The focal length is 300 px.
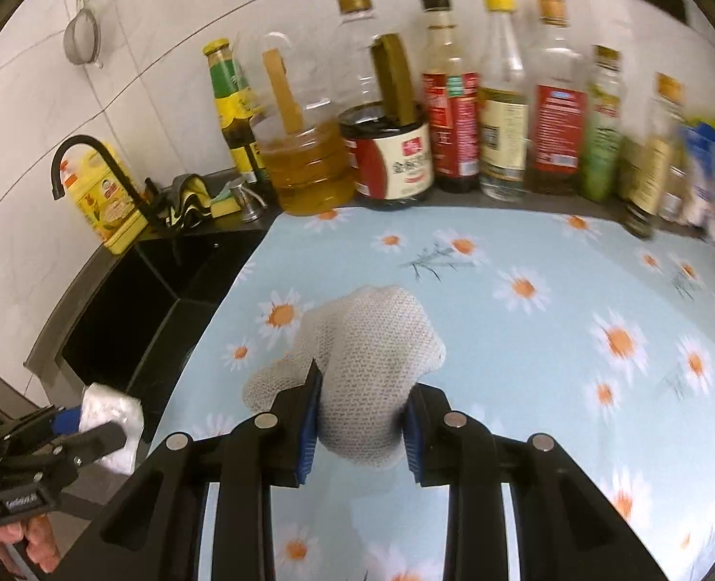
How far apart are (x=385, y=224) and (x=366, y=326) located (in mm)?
229

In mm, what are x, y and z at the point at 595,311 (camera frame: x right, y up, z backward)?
(203, -18, -193)

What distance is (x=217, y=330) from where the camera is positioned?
27.4 centimetres

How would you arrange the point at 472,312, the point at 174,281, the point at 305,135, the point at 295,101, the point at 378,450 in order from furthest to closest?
the point at 174,281
the point at 305,135
the point at 295,101
the point at 472,312
the point at 378,450

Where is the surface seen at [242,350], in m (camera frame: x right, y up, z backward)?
(-0.105, -0.055, -0.252)

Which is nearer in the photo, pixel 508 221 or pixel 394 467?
pixel 394 467

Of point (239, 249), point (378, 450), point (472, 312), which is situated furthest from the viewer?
point (239, 249)

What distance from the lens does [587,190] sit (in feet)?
0.899

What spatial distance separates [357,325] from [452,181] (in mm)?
281

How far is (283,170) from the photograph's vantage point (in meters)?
0.332

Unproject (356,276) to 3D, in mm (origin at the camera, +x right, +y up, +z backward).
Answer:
(-1, 13, -282)

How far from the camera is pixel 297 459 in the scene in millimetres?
66

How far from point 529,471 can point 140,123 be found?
0.741 m

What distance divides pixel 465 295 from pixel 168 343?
1.975 feet

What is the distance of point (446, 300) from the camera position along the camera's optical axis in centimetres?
24.0

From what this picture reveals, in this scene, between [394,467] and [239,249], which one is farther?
[239,249]

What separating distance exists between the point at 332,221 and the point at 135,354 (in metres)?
0.540

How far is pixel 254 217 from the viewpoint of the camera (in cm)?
40.1

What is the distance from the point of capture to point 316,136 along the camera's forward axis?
1.003 feet

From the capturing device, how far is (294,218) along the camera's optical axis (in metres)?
0.375

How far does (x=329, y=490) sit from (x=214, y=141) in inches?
21.40

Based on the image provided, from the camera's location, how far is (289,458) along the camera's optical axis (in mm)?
66

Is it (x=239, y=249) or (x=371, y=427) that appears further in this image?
(x=239, y=249)
